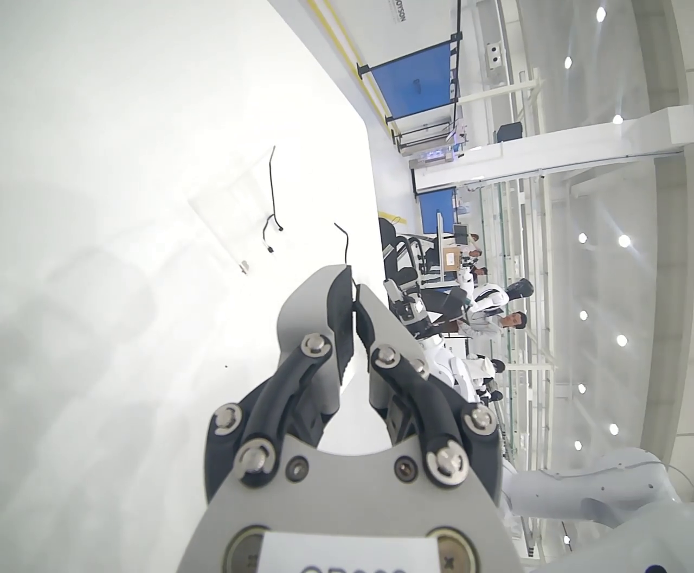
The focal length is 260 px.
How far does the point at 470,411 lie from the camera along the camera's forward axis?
0.073m

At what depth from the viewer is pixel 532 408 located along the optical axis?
5.198 metres

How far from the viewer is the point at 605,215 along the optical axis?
3955 millimetres

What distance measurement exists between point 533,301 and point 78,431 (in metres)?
6.284

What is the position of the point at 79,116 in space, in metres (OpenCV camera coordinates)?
(-0.165, -0.103, 0.141)

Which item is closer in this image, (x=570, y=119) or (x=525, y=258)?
(x=570, y=119)

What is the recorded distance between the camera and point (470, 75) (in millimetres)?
4053

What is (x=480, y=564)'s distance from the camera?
4.2 centimetres

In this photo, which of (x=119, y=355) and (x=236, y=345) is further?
(x=236, y=345)

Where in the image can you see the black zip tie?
(347, 243)

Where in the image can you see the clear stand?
(216, 208)

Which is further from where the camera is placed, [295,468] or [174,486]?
[174,486]

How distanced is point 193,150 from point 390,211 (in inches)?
148.05

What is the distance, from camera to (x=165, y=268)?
188 mm

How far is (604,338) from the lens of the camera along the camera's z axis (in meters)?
4.242

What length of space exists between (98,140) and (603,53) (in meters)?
5.480

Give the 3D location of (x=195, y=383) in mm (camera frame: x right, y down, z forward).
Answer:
(-125, 77, 201)

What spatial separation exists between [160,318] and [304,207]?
0.259 metres

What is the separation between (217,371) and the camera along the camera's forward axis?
0.222 m
